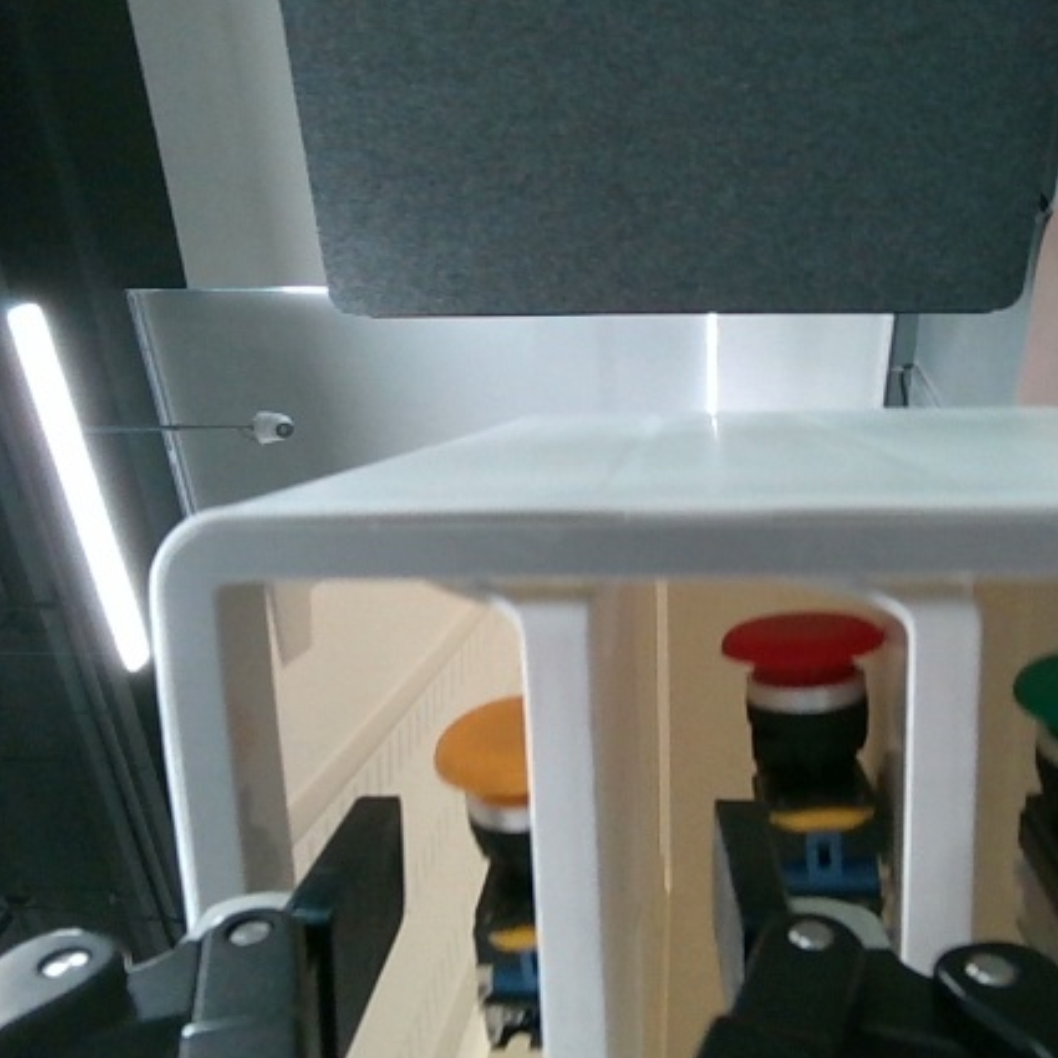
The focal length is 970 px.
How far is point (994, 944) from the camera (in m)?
0.109
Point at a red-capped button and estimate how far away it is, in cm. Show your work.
Pixel: (802, 646)
Edge pixels: (723, 648), (877, 648)
Span in the image = 877 - 723 = 154 px
True span: about 3.6 cm
Depth = focal length * true span / span in the image = 970 * 3.6 / 154 = 22.7 cm
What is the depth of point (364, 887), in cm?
13.9
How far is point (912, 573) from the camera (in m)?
0.158
